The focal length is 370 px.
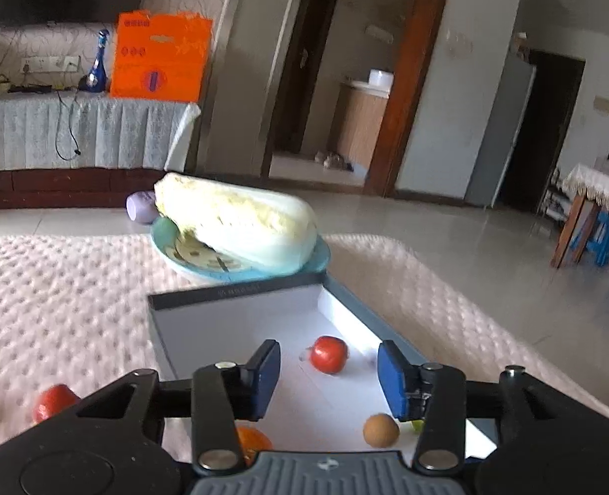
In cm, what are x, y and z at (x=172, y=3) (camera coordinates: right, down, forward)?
(-72.0, -129.1, 157.3)

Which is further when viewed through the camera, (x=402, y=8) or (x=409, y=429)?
(x=402, y=8)

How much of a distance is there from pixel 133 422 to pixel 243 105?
6.917 feet

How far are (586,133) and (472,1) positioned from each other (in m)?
2.293

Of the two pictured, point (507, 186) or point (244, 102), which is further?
point (507, 186)

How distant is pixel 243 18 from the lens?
5.701 feet

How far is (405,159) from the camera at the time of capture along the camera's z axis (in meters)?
2.650

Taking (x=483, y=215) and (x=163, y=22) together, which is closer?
(x=163, y=22)

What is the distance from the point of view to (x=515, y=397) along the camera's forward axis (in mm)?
75

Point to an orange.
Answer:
[250, 439]

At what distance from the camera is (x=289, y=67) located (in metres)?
1.996

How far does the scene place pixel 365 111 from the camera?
10.208ft

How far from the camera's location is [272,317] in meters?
0.337

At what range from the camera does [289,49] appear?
1928 millimetres

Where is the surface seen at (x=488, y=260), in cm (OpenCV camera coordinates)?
(114.9, 7.7, 213.1)

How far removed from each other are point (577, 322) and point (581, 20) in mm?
3800

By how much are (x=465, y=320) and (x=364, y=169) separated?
285.1 centimetres

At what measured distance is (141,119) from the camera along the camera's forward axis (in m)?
1.434
